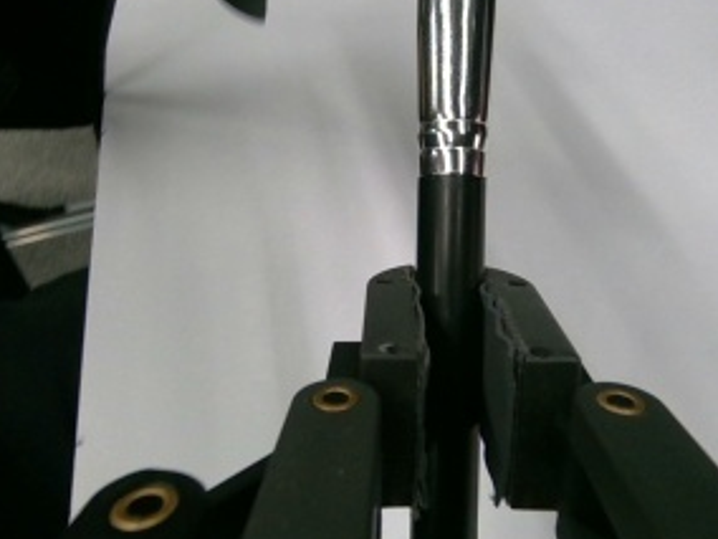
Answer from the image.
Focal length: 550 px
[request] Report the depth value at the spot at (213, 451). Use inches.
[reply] 8.1 inches
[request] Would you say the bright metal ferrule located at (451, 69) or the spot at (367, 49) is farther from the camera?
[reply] the spot at (367, 49)
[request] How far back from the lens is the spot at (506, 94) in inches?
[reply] 12.0 inches
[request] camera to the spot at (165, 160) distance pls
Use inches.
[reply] 12.5 inches
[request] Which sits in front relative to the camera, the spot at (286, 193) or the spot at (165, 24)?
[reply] the spot at (286, 193)
